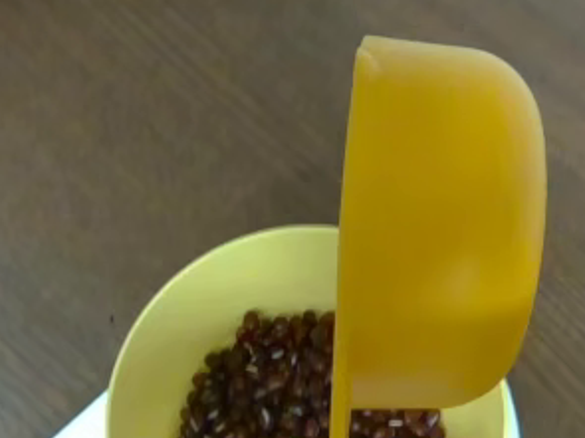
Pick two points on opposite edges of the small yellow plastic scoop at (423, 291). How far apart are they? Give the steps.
Real size: about 3.1 cm
Endpoints: (338, 288), (532, 297)
Apparent size = sqrt((532 - 338)^2 + (297 - 288)^2) = 194 px
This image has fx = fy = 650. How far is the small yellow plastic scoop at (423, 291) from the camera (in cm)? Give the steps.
Distance = focal length * real size / apparent size = 650 * 3.1 / 194 = 10.4 cm
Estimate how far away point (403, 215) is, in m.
0.097
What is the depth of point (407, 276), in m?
0.098
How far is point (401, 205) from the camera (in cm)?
9.7
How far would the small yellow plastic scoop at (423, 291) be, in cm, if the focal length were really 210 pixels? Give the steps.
Distance = focal length * real size / apparent size = 210 * 3.1 / 194 = 3.4 cm
